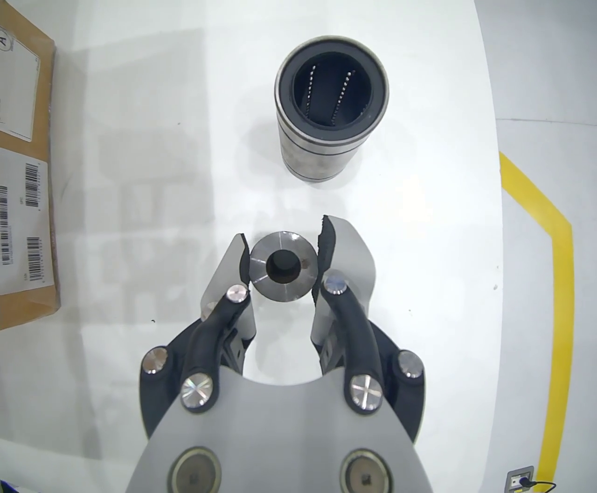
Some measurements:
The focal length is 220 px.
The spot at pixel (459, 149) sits 6.2 inches from the camera.
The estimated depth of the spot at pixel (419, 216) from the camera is 6.3 inches.
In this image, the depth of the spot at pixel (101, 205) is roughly 6.7 inches.
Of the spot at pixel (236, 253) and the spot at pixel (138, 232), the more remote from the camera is the spot at pixel (138, 232).
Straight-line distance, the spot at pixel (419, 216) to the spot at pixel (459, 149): 2.4 inches.
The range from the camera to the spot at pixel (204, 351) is 2.7 inches.
